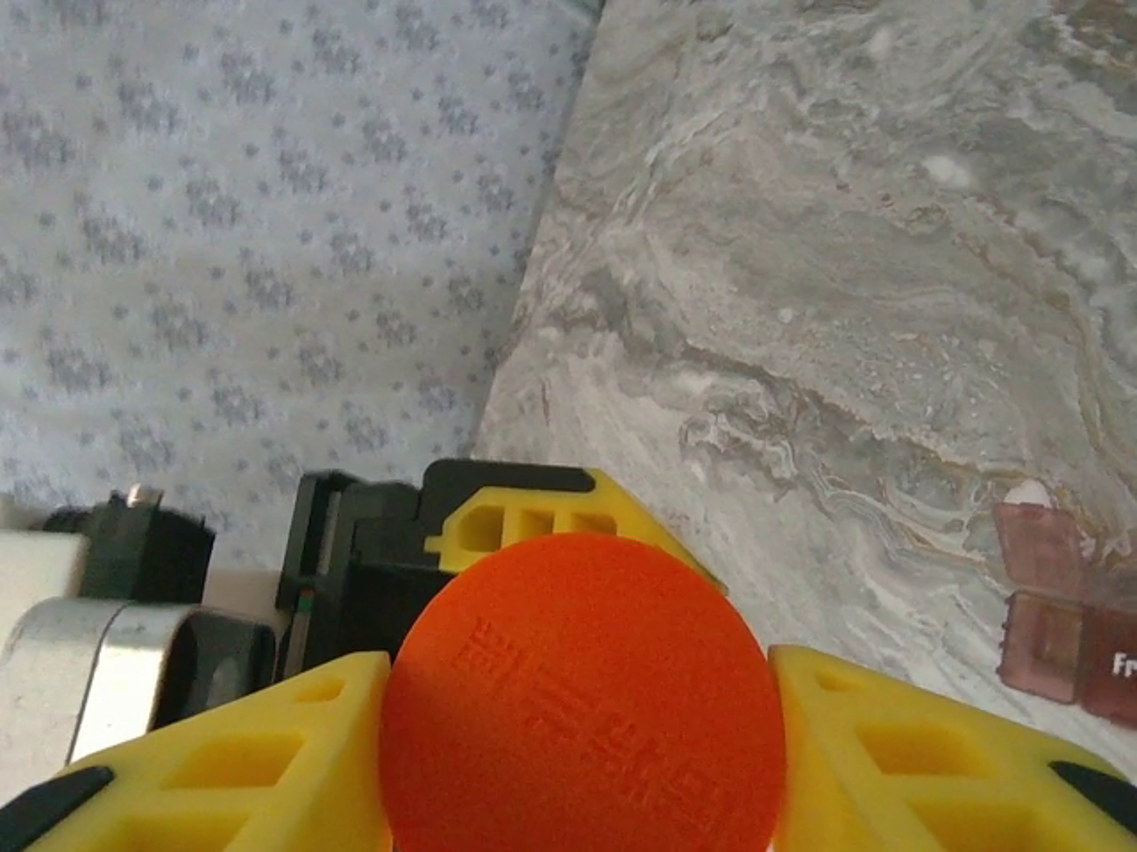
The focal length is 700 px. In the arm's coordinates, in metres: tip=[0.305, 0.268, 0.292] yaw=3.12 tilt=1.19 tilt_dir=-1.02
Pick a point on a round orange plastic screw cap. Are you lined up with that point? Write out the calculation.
Round orange plastic screw cap: at (581, 696)
Going straight down, the gripper lands at: (578, 689)
Offset right in the image ~ 0.012 m
Offset up in the image ~ -0.003 m
Image right, in the arm's axes = (cos(yaw), sin(yaw)) = (cos(3.12), sin(3.12)) = (-1.000, 0.022)
Image up, in the arm's axes = (-sin(yaw), cos(yaw)) = (-0.022, -1.000)
Move = offset right * image right + offset up * image up = 0.012 * (-1.000, 0.022) + (-0.003) * (-0.022, -1.000) = (-0.012, 0.003) m
Goal = tip + move = (0.305, 0.268) + (-0.012, 0.003) = (0.293, 0.271) m
Length of the move = sqrt((-0.012)**2 + 0.003**2) = 0.012 m
Lined up (within 0.02 m)? 0.012 < 0.02, so yes
